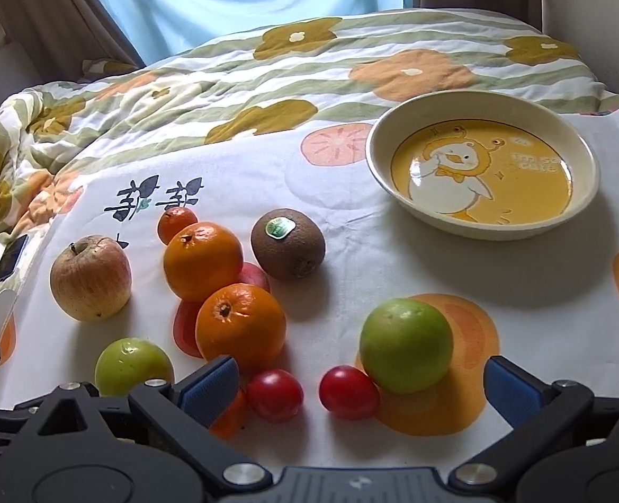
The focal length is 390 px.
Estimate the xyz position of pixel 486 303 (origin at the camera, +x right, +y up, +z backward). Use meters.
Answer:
(0.117, -0.035, -0.243)

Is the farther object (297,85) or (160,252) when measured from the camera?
(297,85)

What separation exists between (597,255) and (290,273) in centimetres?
23.2

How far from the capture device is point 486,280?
25.5 cm

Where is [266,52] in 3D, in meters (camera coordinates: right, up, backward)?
(-0.148, 0.614, -1.114)

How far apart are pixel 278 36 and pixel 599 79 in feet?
3.410

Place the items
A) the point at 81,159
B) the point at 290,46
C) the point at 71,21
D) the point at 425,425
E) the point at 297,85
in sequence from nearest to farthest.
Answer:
1. the point at 425,425
2. the point at 297,85
3. the point at 81,159
4. the point at 290,46
5. the point at 71,21

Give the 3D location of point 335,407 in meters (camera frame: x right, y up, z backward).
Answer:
(0.013, -0.086, -0.206)

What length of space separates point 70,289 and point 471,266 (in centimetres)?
30.1

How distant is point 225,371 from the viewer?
0.121m

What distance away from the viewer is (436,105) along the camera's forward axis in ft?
1.197

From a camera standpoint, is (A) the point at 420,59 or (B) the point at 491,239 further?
(A) the point at 420,59

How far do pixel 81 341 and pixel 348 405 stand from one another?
0.242m

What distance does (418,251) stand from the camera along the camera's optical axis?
0.284 meters

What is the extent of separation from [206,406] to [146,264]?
0.262 metres

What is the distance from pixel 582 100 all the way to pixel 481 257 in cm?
66.2

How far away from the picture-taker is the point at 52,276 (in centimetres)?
27.2

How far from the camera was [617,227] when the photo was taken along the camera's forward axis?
9.99 inches

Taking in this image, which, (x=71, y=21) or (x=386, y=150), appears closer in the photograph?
(x=386, y=150)

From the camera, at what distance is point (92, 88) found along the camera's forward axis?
1229 millimetres

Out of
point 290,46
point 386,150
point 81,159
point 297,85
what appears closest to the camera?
point 386,150

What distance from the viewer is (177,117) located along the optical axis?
37.96 inches

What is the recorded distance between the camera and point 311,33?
111.1 cm
